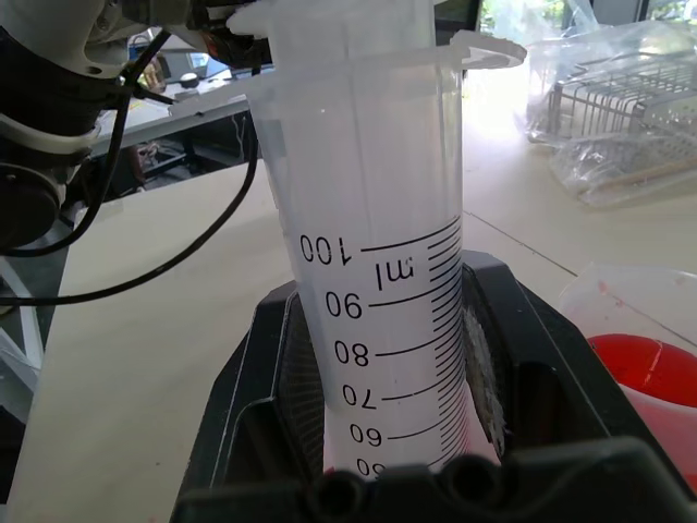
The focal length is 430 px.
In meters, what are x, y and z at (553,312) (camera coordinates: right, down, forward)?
(0.033, 0.008, 0.066)

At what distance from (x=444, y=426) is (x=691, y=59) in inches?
20.52

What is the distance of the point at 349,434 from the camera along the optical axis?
86 millimetres

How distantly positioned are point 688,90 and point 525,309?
1.576 ft

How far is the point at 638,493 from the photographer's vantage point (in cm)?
5.3

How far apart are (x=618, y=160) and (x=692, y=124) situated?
0.067m

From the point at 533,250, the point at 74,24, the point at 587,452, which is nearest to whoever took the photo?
the point at 587,452

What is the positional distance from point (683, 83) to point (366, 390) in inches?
20.15

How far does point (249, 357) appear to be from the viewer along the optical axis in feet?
0.218

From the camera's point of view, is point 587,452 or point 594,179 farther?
point 594,179

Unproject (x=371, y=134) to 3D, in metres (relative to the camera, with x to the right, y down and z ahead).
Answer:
(0.004, -0.019, 0.063)

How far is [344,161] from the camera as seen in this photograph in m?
0.064

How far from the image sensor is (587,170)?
16.45 inches

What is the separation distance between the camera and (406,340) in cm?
7.4

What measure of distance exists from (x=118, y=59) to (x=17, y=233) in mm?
123

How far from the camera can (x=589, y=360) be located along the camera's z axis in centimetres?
6.3

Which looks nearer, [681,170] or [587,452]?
[587,452]

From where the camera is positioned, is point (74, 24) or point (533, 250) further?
point (533, 250)

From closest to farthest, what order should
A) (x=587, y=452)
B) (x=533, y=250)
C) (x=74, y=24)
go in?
(x=587, y=452) → (x=74, y=24) → (x=533, y=250)

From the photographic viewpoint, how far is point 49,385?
28.7cm

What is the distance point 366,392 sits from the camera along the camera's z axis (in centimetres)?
8.0

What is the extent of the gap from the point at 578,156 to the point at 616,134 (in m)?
0.037

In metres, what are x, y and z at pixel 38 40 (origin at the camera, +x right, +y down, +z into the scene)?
(-0.135, -0.098, 0.189)
